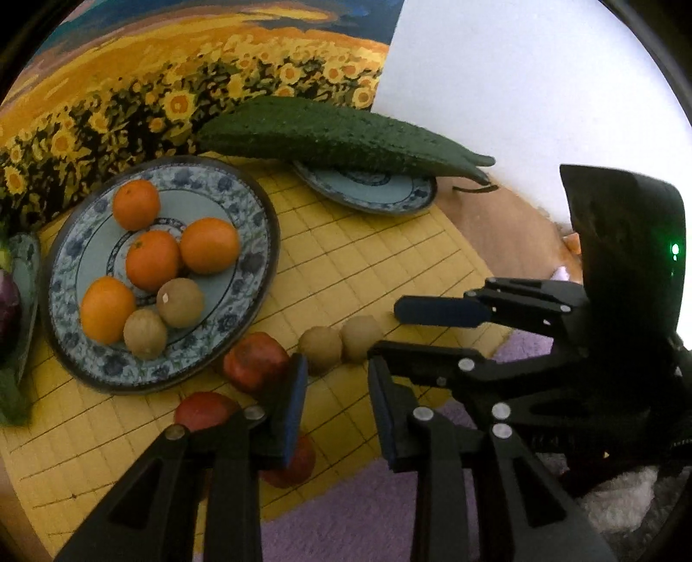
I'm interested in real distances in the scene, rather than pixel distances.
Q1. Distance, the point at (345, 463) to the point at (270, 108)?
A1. 0.255 metres

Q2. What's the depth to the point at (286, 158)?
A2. 0.178 metres

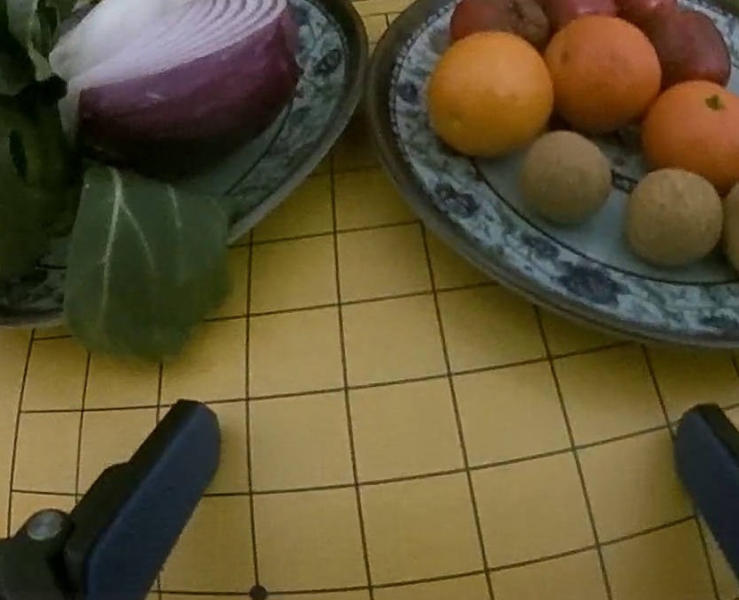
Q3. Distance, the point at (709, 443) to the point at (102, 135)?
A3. 0.146 metres

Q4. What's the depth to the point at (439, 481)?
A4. 0.111 metres

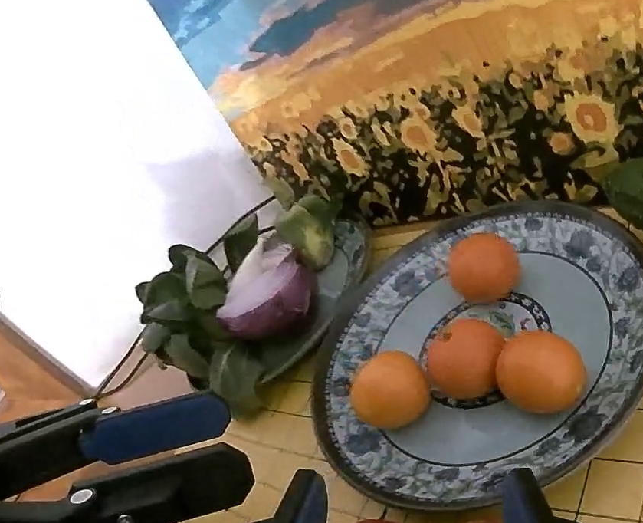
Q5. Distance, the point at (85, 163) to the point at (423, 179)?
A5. 0.355 metres

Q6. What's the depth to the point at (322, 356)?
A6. 0.255 metres

